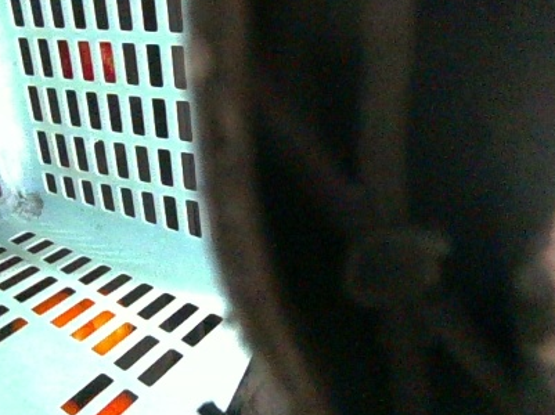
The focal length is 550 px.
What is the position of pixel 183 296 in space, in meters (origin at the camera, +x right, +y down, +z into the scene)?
(-0.046, 0.043, 0.271)

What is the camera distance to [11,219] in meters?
0.334

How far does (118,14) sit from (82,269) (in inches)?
5.35

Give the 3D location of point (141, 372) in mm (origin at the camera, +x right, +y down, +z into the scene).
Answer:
(-59, 72, 241)

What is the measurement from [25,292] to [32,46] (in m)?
0.134

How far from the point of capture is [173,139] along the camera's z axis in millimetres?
284

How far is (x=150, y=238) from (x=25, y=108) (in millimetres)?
106

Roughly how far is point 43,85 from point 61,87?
0.012 m

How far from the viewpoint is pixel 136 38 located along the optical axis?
0.272m

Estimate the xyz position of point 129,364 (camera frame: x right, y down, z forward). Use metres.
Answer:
(-0.066, 0.069, 0.246)

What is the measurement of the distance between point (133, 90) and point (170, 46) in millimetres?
35

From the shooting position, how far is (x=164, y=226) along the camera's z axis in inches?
12.00

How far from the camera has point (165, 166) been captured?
0.292 metres

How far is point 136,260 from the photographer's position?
293 mm

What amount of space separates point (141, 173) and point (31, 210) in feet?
0.283

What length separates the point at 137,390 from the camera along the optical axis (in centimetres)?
23.1

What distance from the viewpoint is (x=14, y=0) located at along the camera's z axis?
286 millimetres

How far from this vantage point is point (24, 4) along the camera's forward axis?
0.286m
